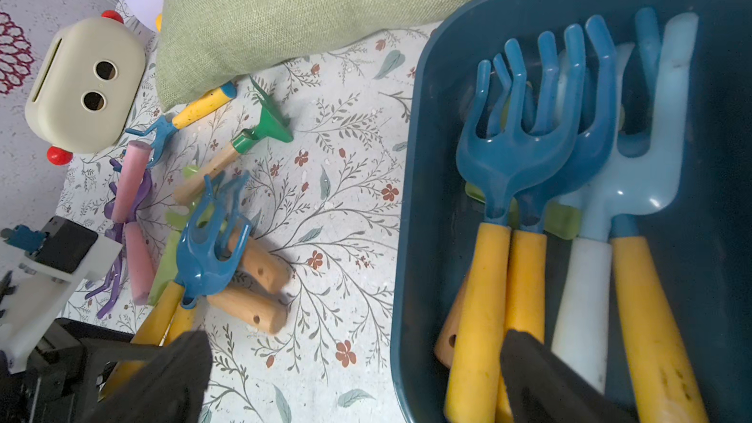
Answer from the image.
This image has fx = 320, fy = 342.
I need to move sideways to line up with the dark teal storage box at x=734, y=239, and the move is 19 centimeters to the right.
Only counting the approach direction, the dark teal storage box at x=734, y=239 is forward of the fingertip plane by 7 centimeters.
